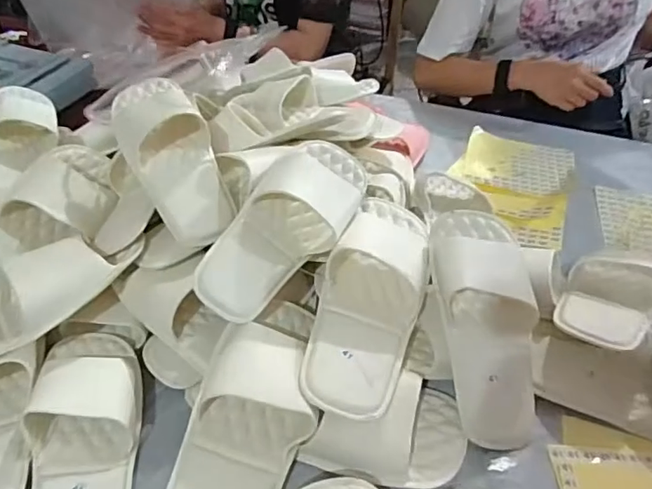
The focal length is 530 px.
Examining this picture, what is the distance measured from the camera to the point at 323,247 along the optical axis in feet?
1.890

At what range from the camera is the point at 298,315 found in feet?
1.897

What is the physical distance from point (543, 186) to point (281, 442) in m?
0.577

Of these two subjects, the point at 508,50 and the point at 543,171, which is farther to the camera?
the point at 508,50

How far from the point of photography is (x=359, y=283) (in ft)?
1.866

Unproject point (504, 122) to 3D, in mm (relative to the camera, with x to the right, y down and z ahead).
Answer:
(326, -226, 1011)

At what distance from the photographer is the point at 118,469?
0.477m

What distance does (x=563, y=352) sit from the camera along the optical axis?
1.962 feet

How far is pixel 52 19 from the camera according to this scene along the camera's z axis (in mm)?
923

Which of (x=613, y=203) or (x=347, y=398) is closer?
(x=347, y=398)

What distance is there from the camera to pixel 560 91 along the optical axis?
3.150ft

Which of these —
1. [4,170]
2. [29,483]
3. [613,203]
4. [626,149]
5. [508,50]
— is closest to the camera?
[29,483]

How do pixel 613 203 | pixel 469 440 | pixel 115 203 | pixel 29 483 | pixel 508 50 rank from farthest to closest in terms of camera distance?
1. pixel 508 50
2. pixel 613 203
3. pixel 115 203
4. pixel 469 440
5. pixel 29 483

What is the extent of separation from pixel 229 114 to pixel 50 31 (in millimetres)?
544

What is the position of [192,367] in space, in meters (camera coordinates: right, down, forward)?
(-0.133, 0.122, 0.524)

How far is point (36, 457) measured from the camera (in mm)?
469

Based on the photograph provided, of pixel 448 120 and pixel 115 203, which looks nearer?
pixel 115 203

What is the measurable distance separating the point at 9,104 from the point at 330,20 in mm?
677

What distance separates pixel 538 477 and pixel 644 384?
163mm

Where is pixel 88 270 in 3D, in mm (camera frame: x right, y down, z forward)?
(-240, 26, 520)

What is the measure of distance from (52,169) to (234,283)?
301mm

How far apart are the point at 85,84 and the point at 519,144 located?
77.2 cm

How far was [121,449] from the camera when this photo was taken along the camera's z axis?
0.488m
